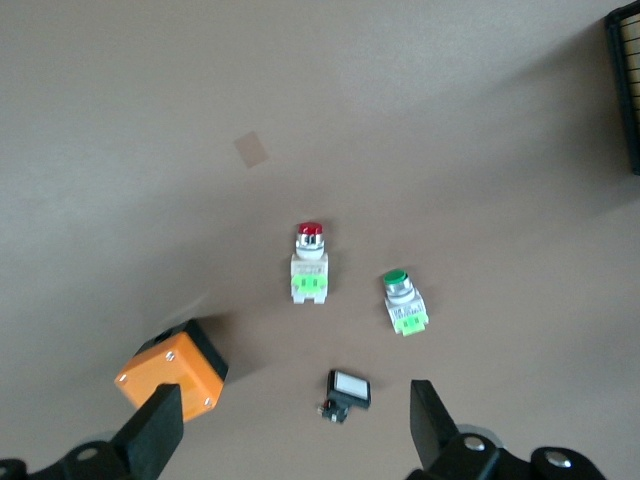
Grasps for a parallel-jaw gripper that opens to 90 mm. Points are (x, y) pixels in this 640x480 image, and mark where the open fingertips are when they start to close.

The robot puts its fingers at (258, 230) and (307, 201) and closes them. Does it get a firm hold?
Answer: No

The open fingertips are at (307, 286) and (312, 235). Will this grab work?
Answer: No

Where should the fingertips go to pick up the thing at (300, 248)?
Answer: [[282, 261], [337, 261]]

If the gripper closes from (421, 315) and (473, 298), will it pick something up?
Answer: No

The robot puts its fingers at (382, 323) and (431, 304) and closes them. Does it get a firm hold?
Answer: Yes

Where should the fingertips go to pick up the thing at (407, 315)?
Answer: [[375, 306], [427, 288]]

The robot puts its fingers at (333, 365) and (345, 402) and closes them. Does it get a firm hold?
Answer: Yes

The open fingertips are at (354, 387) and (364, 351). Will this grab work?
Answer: No

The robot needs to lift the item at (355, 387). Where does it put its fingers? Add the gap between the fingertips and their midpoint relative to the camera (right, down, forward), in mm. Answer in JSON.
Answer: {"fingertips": [[311, 376], [375, 405]], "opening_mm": 87, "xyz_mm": [24, 171, 450]}

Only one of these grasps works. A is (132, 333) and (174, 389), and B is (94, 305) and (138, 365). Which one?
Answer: A

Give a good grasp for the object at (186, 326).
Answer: [[153, 334], [163, 385]]

